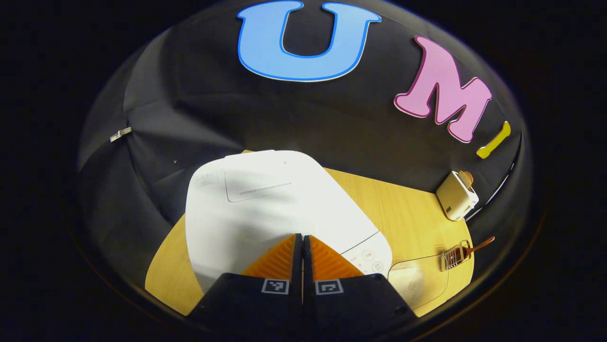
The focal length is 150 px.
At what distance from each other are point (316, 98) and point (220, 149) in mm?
453

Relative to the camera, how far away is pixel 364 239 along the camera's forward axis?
0.541ft

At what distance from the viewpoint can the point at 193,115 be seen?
0.40 metres

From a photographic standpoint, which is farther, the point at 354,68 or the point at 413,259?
the point at 413,259

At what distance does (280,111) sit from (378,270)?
1.433 feet

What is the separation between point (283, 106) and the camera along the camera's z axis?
0.36 metres

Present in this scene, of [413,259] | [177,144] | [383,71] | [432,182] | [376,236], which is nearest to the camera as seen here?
[376,236]

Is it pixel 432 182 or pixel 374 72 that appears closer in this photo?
pixel 374 72

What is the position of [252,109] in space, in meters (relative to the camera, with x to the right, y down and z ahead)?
(-0.145, -0.218, 0.381)

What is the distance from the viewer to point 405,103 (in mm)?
274

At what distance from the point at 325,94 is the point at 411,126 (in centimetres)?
25.6

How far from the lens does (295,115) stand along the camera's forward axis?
385 millimetres

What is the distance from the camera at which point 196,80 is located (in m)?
0.28

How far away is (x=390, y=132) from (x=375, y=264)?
37.9 centimetres

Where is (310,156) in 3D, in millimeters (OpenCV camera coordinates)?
(27, -78, 522)

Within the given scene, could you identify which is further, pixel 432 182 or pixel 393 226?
pixel 432 182

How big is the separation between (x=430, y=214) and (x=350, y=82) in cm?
63.3

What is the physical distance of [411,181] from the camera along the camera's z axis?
52.2cm

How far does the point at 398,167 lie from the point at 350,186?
0.20 metres

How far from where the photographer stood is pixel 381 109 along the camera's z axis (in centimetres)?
31.1

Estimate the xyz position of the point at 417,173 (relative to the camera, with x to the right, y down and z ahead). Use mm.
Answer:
(447, -10, 470)

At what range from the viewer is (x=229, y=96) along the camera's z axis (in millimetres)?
341

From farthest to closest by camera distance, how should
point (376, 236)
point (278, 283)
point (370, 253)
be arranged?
point (376, 236) → point (370, 253) → point (278, 283)
